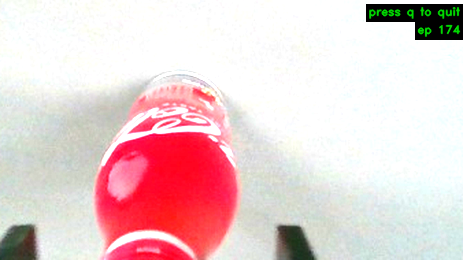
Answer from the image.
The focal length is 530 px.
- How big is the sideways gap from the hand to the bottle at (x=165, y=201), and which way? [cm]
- 0.4 centimeters right
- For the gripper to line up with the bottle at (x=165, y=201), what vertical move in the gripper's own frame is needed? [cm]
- 0.9 centimeters up
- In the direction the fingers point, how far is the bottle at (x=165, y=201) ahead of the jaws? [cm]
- About 1.1 centimeters
